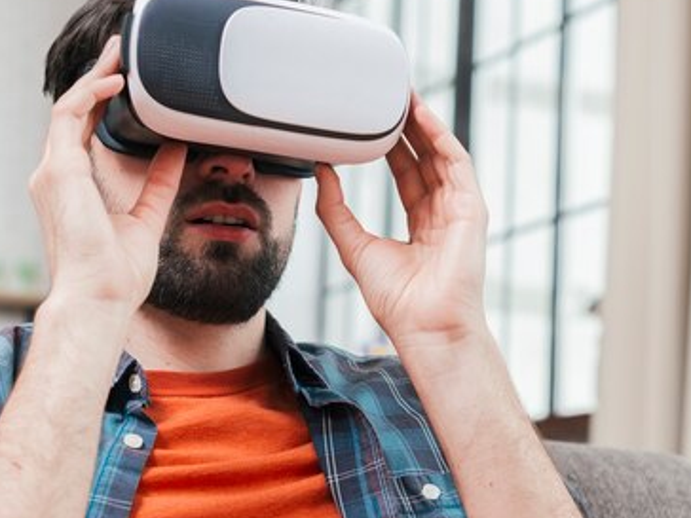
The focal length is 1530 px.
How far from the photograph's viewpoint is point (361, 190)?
476cm

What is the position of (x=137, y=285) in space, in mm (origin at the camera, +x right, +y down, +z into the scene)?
(-158, 20, 1159)

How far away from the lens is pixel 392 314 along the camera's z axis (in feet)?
4.14

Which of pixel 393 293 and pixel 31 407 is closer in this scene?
pixel 31 407

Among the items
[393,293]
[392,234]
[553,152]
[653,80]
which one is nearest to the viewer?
[393,293]

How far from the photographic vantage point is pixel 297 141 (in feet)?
3.71

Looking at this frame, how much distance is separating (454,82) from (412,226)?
107 inches

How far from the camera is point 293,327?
16.3 ft

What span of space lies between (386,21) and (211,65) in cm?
365

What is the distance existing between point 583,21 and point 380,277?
2.13 metres

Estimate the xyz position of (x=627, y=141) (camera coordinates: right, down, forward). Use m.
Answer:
(0.48, -0.20, 2.61)

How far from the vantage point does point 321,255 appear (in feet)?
16.6

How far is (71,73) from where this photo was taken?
1.43m

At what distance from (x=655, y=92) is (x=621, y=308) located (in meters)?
0.36

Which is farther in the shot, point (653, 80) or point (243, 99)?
point (653, 80)

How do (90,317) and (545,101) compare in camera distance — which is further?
(545,101)

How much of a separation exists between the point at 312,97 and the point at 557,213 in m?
2.29

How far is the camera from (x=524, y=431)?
120cm

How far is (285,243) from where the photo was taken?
133 centimetres

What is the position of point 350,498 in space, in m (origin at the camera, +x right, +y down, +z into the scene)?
(0.00, 0.20, 1.25)

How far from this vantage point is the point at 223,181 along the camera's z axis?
4.18ft

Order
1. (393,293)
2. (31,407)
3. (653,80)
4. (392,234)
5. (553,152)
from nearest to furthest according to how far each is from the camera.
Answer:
(31,407)
(393,293)
(653,80)
(553,152)
(392,234)

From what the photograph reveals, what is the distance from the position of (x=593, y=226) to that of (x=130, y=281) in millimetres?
2165
